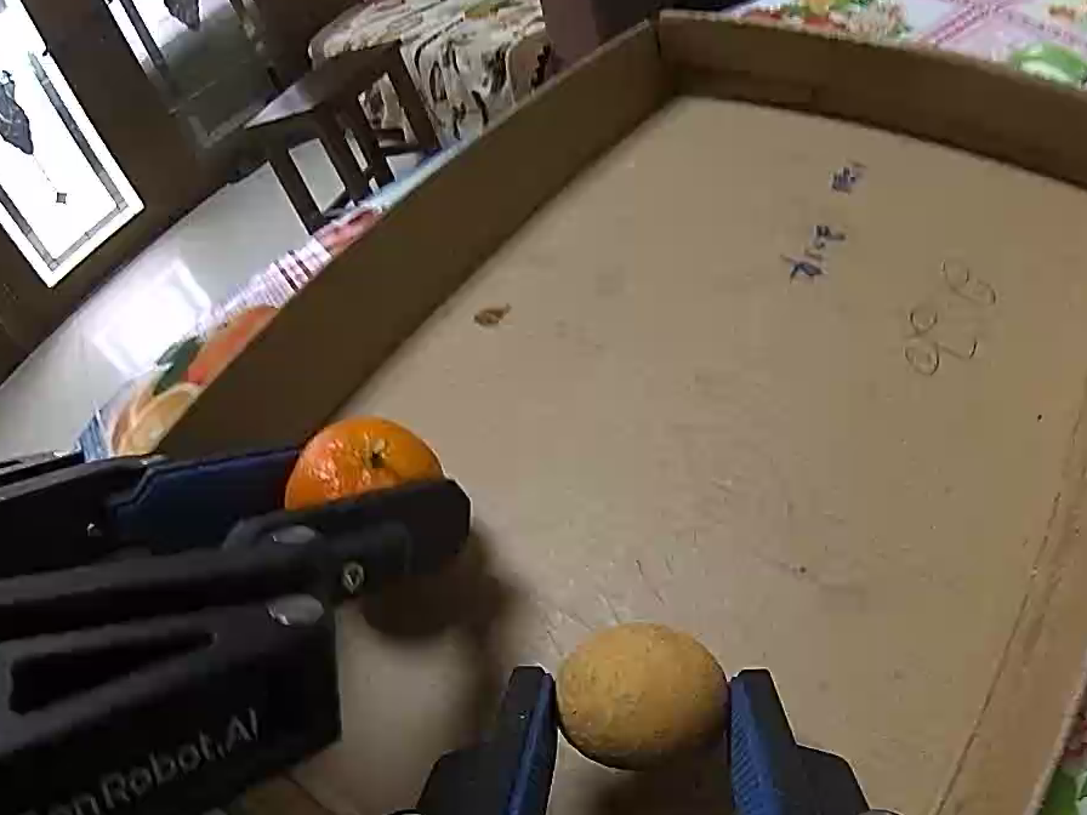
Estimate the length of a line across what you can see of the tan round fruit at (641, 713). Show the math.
Real size ≈ 2.4 cm
Edge pixels: (641, 622), (641, 770)
Apparent size = 770 − 622 = 148 px
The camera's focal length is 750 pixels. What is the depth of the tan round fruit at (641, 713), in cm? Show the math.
Depth = focal length × real size ÷ apparent size = 750 × 2.4 ÷ 148 = 12.2 cm
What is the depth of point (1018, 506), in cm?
15.5
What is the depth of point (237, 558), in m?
0.095
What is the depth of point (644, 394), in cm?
19.2
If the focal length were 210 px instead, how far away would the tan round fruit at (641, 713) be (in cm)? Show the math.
Depth = focal length × real size ÷ apparent size = 210 × 2.4 ÷ 148 = 3.4 cm
